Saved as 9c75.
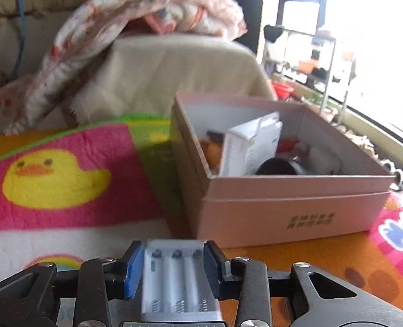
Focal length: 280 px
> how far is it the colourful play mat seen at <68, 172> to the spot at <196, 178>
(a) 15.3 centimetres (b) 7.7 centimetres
(a)
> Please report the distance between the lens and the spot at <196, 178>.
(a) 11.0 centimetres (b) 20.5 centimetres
(b)
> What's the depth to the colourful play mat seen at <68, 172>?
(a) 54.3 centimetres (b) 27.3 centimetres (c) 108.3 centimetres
(b)
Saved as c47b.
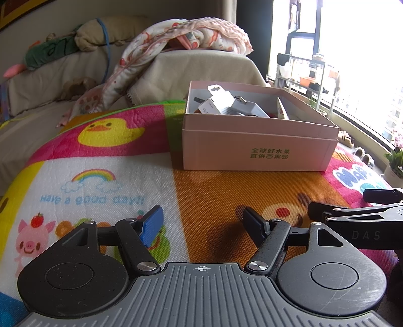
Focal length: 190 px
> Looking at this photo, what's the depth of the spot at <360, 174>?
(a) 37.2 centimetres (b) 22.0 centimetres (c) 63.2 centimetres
(b)
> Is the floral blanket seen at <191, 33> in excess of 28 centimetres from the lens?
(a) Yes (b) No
(a)
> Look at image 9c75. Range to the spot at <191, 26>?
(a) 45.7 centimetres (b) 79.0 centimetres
(a)
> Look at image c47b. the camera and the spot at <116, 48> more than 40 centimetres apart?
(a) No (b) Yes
(b)
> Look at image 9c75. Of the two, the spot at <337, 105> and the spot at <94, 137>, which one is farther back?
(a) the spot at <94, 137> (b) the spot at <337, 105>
(b)
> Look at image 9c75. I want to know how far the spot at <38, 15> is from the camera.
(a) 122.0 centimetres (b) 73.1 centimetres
(b)
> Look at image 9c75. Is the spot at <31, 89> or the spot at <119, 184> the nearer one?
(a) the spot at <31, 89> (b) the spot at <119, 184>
(b)
